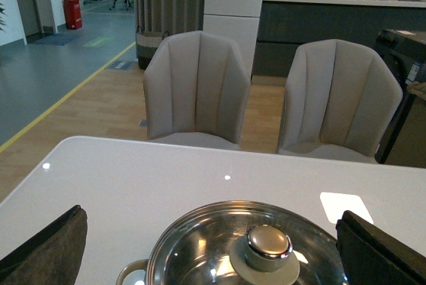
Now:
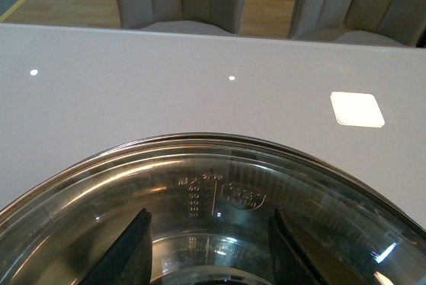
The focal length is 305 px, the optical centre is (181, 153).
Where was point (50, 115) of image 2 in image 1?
[130, 197]
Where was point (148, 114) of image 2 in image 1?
[193, 199]
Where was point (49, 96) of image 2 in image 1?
[127, 186]
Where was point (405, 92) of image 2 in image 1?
[352, 190]
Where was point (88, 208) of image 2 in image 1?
[198, 231]
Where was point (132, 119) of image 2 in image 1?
[183, 202]
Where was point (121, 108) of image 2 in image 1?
[175, 195]
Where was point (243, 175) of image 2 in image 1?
[261, 220]
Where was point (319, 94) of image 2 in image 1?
[299, 190]
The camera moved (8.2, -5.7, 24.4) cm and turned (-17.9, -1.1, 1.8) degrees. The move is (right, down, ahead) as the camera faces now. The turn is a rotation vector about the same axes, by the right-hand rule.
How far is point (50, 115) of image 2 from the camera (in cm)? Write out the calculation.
Match in image 1: (130, 197)
Lens distortion: small
Without the rotation = (130, 197) rotated by (17.9, 1.1, -1.8) degrees = (136, 102)
Shift in x = 136 - 50 = 86 px
Pixels from centre = 136 - 181 = -45 px
Depth = (focal length * move right - pixels from centre * move ahead) / shift = (305 * 8.2 - (-45) * 24.4) / 86 = (2501 - (-1098)) / 86 = 3599 / 86 = 41.8 cm
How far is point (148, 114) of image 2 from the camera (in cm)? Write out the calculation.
Match in image 1: (193, 199)
Lens distortion: small
Without the rotation = (193, 199) rotated by (17.9, 1.1, -1.8) degrees = (199, 102)
Shift in x = 199 - 148 = 51 px
Pixels from centre = 199 - 181 = 18 px
Depth = (focal length * move right - pixels from centre * move ahead) / shift = (305 * 8.2 - 18 * 24.4) / 51 = (2501 - 439.2) / 51 = 2061.8 / 51 = 40.4 cm
